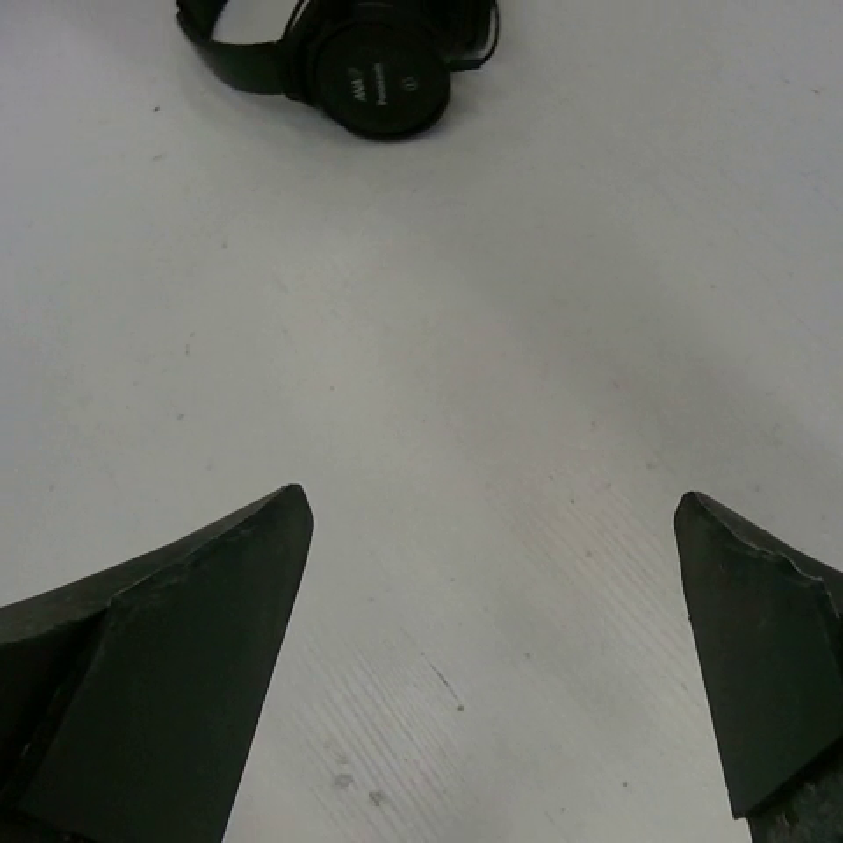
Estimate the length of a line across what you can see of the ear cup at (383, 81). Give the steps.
True span ≈ 6.4 cm
Edges: (313, 81), (448, 81)
Span in the image = 448 - 313 = 135 px
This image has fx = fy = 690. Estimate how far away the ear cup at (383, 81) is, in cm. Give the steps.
Depth = focal length × true span / span in the image = 690 × 6.4 / 135 = 32.7 cm
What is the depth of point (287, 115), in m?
0.363
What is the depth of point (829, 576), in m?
0.100
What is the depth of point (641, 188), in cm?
34.5
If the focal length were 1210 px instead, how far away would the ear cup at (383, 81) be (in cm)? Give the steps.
Depth = focal length × true span / span in the image = 1210 × 6.4 / 135 = 57.4 cm
